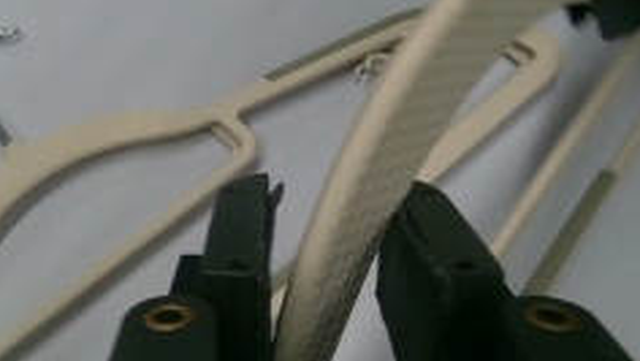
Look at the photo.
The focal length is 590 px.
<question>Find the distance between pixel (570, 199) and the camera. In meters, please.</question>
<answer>Somewhere near 0.243 meters.</answer>
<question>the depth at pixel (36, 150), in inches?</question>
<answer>Approximately 9.6 inches.</answer>
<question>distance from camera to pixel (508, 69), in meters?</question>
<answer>Roughly 0.275 meters.</answer>
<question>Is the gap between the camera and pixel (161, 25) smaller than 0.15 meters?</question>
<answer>no</answer>
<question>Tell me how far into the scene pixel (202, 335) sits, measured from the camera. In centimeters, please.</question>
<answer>Looks like 6.6 centimeters.</answer>
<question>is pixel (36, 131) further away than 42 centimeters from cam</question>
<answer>no</answer>
